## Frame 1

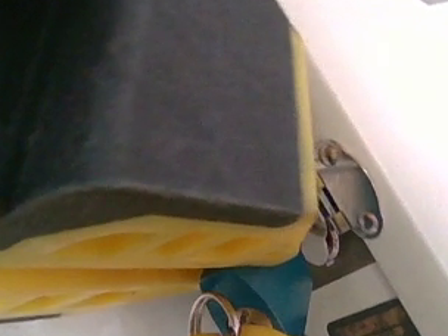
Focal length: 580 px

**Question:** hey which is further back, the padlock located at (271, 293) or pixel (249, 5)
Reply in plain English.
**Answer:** The padlock located at (271, 293) is further.

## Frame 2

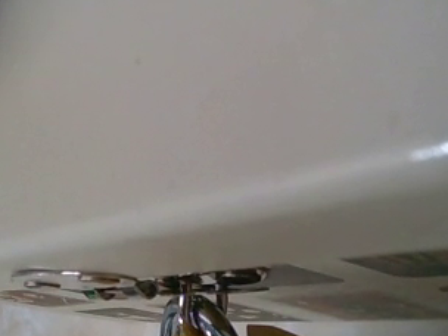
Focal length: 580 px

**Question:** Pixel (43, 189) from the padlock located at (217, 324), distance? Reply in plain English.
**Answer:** approx 0.034 m

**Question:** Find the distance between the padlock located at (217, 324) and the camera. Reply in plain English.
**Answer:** Roughly 0.088 m.

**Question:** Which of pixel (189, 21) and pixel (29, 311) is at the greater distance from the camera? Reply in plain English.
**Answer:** The more distant is pixel (29, 311).

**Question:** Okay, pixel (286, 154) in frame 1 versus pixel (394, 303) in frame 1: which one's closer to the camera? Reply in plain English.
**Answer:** Pixel (286, 154) in frame 1 is closer.

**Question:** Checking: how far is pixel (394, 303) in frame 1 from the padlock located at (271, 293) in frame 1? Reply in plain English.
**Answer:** roughly 0.034 m

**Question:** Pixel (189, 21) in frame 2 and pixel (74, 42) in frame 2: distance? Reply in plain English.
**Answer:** Straight line: 0.025 m.

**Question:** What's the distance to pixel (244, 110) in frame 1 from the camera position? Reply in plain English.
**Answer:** 0.064 m.

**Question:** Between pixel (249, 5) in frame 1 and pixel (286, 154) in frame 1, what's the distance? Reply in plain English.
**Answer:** Around 0.021 m, point to point.

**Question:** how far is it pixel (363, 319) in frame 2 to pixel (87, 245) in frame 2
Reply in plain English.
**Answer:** They're about 0.076 m apart.

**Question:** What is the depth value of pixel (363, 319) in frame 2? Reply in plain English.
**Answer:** I'd estimate 0.121 m.

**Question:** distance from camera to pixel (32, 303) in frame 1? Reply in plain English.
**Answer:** It's about 0.088 m away.

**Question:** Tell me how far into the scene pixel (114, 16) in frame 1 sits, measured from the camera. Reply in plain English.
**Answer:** Depth: 0.055 m.

